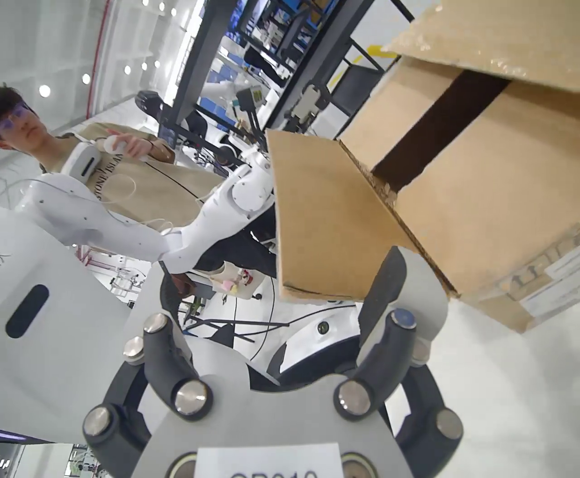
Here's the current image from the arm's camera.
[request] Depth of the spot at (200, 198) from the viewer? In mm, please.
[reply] It's roughly 886 millimeters from the lens.
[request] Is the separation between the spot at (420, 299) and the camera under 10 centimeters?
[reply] Yes
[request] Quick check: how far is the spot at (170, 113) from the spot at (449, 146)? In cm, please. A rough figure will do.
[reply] That's roughly 79 centimeters.
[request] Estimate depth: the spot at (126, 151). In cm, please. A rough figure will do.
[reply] Looks like 78 centimeters.
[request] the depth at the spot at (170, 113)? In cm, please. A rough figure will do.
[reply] It's 69 centimeters away.
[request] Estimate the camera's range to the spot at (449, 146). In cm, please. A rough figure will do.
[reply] The camera is 17 centimeters from the spot at (449, 146).
